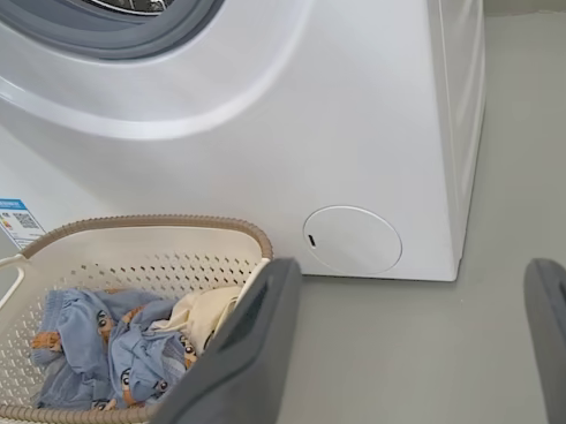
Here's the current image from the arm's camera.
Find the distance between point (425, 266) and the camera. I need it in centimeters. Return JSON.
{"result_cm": 57.4}
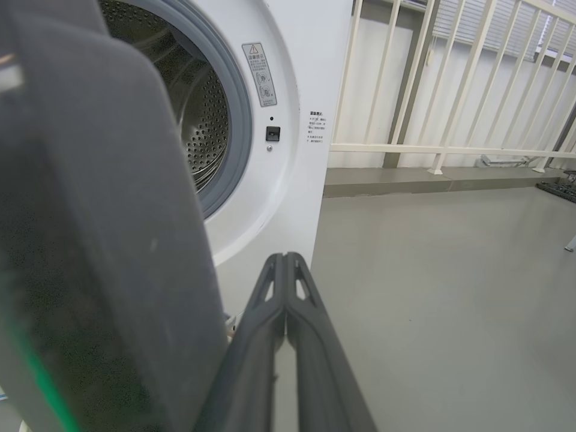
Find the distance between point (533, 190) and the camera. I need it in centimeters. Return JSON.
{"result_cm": 170.9}
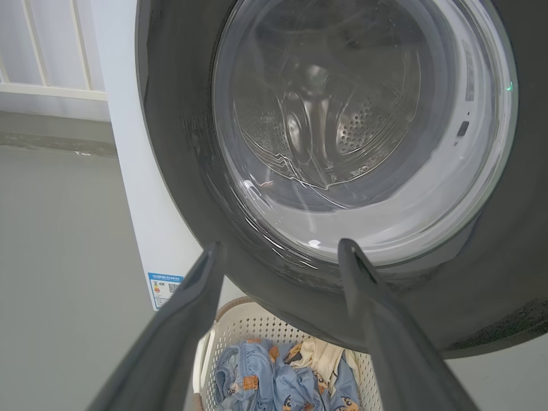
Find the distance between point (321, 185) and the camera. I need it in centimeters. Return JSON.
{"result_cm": 44.6}
